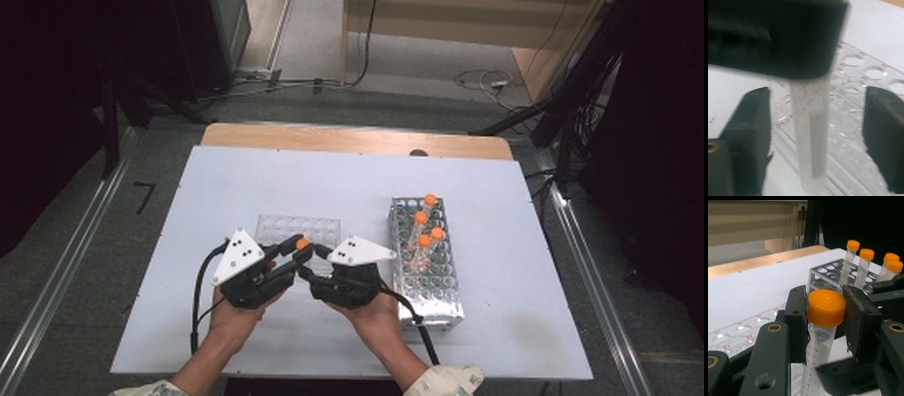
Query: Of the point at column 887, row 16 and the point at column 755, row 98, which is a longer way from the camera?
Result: the point at column 887, row 16
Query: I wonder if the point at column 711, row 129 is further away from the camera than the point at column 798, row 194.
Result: yes
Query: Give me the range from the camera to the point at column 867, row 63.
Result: 20 cm
